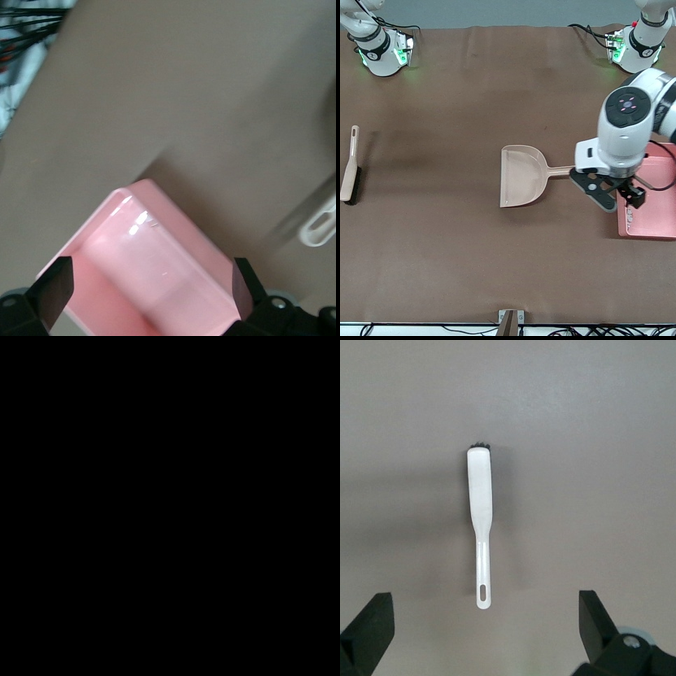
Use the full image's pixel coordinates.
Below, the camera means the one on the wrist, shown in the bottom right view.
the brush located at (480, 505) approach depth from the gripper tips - 16 inches
